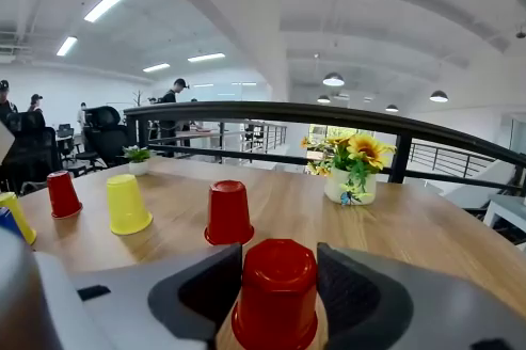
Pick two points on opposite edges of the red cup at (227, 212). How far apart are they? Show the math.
Physical size ≈ 5.0 cm
Opposite edges: (209, 212), (248, 212)
Size in the image = 248 - 209 = 39 px
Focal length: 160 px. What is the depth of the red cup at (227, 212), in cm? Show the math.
Distance = focal length × physical size / size in the image = 160 × 5.0 / 39 = 20.5 cm
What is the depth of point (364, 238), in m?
0.23
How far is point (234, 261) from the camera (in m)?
0.08
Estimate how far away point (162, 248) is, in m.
0.17
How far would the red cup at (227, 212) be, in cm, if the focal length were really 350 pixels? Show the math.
Distance = focal length × physical size / size in the image = 350 × 5.0 / 39 = 44.9 cm
